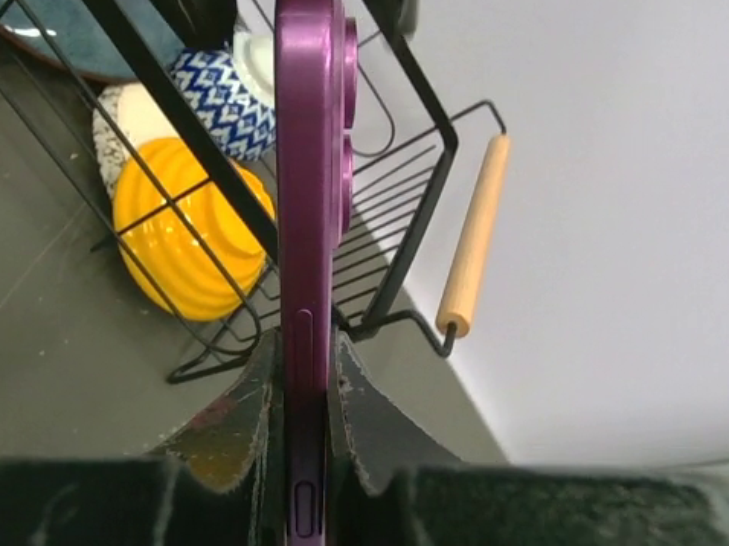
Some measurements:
The point at (x=465, y=328) or the point at (x=310, y=465), farther from camera? The point at (x=465, y=328).
Please tell me the depth of the point at (x=412, y=501) as seen from the camera. 1.3 in.
does the camera sit more than 6 in from the point at (x=301, y=165) No.
Depth to the point at (x=693, y=414), please. 27.7 in.
Depth estimate for the point at (x=206, y=270), please. 14.6 in.
Depth to the point at (x=110, y=58), please. 14.7 in.
